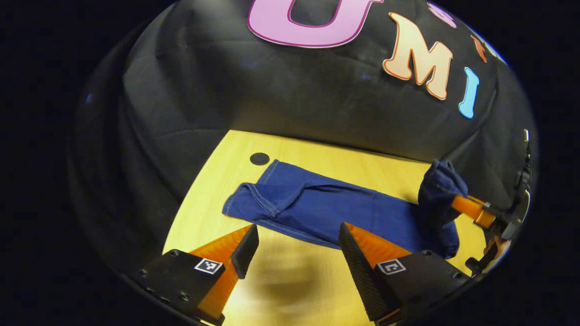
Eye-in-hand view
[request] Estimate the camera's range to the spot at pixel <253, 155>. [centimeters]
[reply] 44.2 cm.
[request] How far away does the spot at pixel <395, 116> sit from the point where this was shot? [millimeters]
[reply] It's 417 mm away.
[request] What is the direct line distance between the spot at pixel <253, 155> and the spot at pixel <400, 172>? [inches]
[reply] My estimate is 20.4 in.
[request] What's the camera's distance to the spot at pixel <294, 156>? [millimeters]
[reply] Approximately 464 mm.
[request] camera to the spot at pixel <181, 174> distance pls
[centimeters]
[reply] Looks like 57.7 cm.
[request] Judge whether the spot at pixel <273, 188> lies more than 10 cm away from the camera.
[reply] Yep
